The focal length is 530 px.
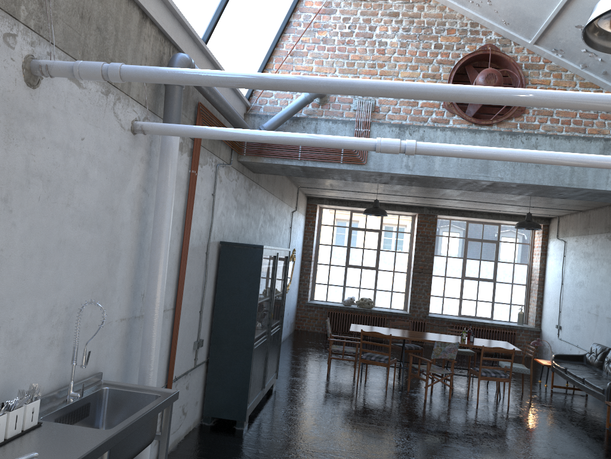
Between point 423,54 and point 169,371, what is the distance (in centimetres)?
517

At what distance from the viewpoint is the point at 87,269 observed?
3653 mm

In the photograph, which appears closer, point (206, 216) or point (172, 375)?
point (172, 375)

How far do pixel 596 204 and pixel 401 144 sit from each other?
9.26m

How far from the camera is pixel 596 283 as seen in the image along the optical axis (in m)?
11.4

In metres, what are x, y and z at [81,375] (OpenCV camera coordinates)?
(-1.57, 1.02, 3.71)

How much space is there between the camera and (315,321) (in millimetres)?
15370

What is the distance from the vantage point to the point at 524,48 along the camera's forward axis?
7.03 meters

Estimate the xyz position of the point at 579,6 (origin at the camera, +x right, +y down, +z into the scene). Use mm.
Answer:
(2955, -2401, 5715)

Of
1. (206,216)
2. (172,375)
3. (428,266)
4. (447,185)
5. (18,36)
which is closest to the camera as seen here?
(18,36)

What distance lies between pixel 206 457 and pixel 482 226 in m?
12.2

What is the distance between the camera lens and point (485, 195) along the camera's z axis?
458 inches

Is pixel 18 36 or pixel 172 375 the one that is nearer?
pixel 18 36

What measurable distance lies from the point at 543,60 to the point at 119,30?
557cm

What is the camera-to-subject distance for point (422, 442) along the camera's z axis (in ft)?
22.1

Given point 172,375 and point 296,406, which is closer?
point 172,375

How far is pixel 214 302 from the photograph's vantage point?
6.85 metres

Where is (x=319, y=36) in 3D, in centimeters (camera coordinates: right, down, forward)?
(20, -269, 737)

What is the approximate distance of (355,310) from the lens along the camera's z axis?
49.7 ft

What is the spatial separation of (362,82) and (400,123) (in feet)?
15.4

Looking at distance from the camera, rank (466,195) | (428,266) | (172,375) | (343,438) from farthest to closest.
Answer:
(428,266)
(466,195)
(343,438)
(172,375)

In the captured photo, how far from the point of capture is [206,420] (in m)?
6.63

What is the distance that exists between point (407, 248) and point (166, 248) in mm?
12369
